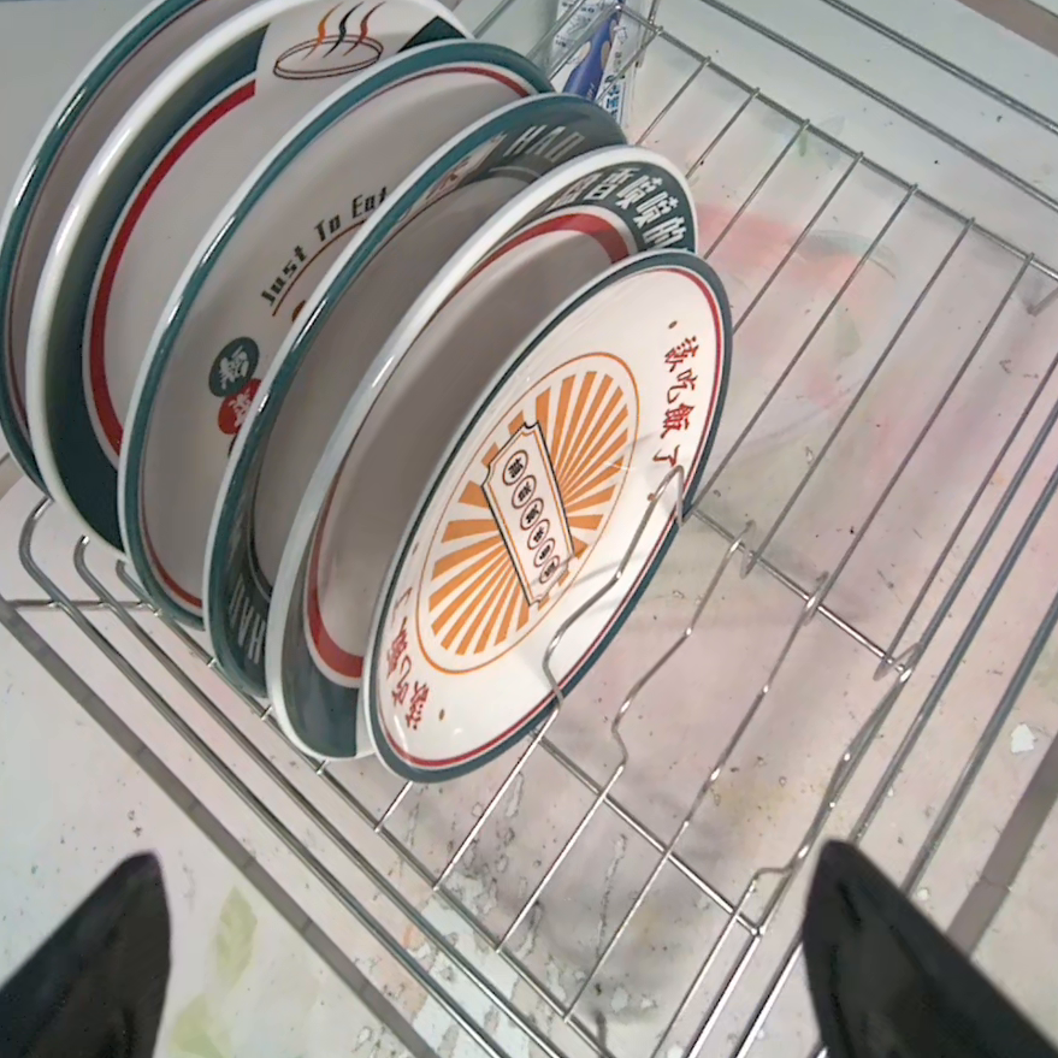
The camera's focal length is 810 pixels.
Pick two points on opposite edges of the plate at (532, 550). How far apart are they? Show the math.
Physical size ≈ 18.1 cm
Edges: (398, 771), (701, 257)
Size in the image = √((701 - 398)² + (771 - 257)²) = 597 px
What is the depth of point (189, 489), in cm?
20.8
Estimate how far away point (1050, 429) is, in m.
0.38
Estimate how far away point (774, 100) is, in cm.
44.1
